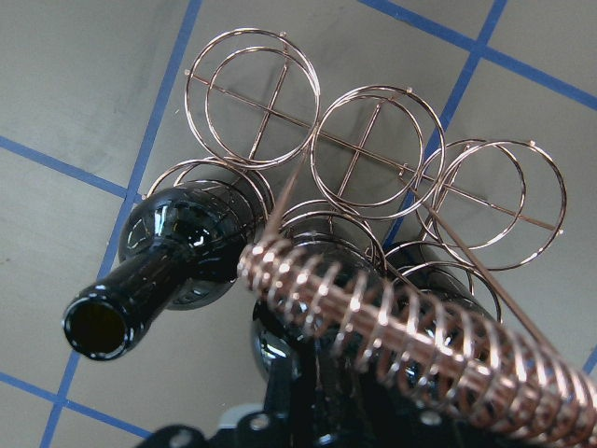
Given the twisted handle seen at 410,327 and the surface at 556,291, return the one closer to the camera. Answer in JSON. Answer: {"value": "twisted handle seen at 410,327"}
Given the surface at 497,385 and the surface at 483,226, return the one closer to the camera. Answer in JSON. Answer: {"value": "surface at 497,385"}
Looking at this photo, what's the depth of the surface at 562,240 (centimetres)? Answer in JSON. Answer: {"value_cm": 39.7}
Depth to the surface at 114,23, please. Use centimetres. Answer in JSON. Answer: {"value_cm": 37.3}
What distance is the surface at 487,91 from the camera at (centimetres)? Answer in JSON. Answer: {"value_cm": 37.2}
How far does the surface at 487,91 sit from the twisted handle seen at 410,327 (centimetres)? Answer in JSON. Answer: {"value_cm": 32.1}
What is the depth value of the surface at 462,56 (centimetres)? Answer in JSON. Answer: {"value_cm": 36.7}
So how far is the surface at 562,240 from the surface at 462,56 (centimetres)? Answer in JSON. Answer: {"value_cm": 19.1}
